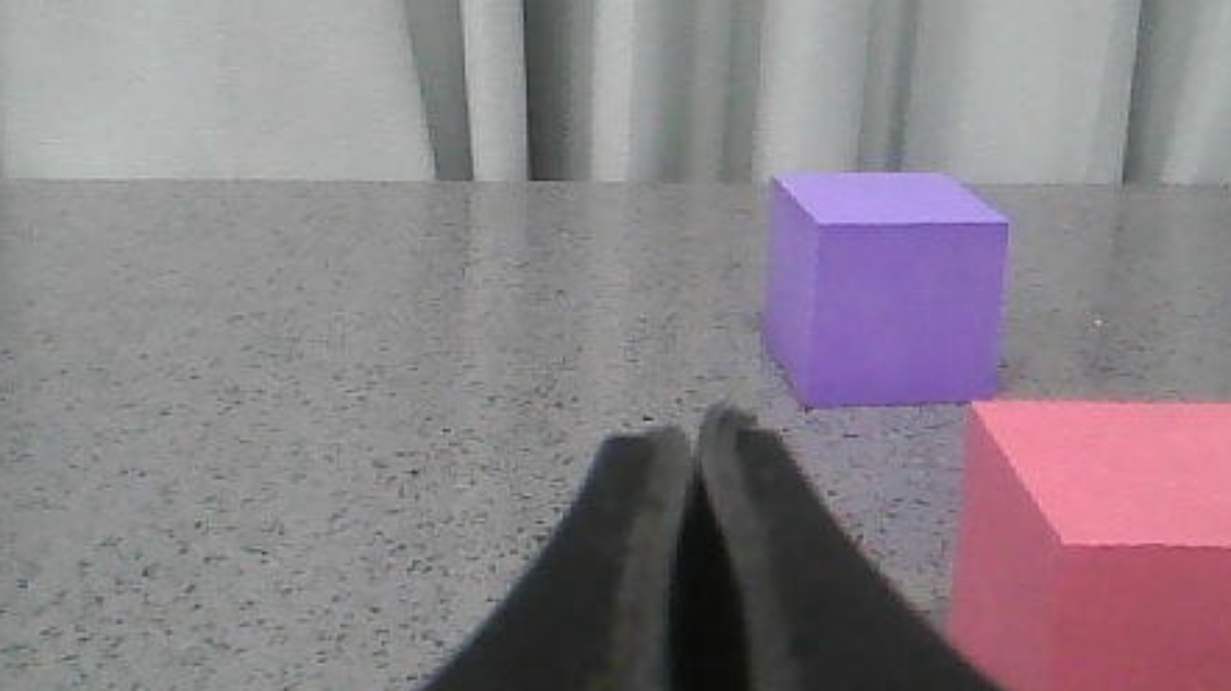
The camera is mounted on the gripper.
Wider than 3.3 cm? I mean the purple cube located at (887, 280). Yes or no?
=> yes
What depth does the camera see the pink-red cube located at (1171, 586) at? In centimeters, please.
=> The distance from the camera to the pink-red cube located at (1171, 586) is 23.3 cm.
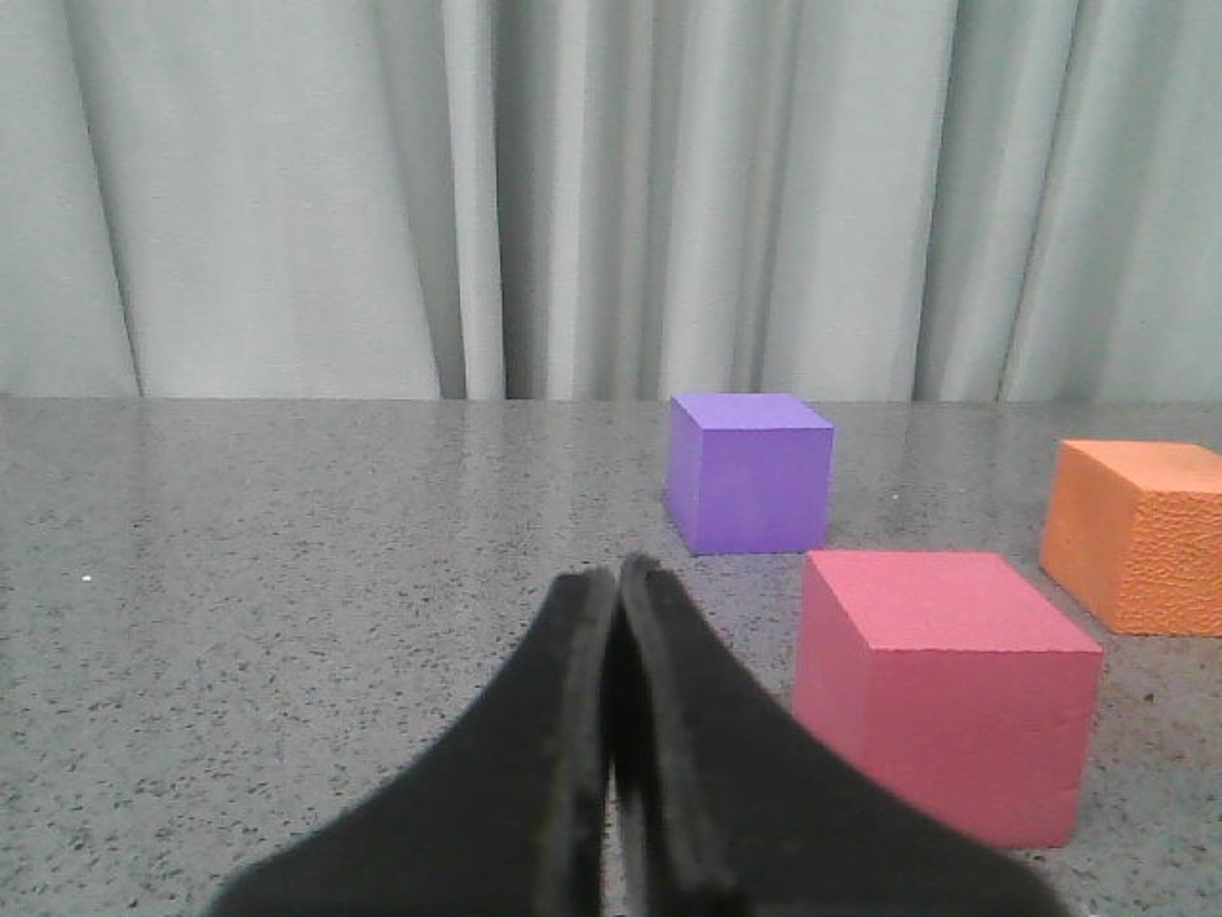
What depth does the camera see the purple cube located at (749, 478) at? In centimeters, please.
=> The distance from the camera to the purple cube located at (749, 478) is 41.3 cm.
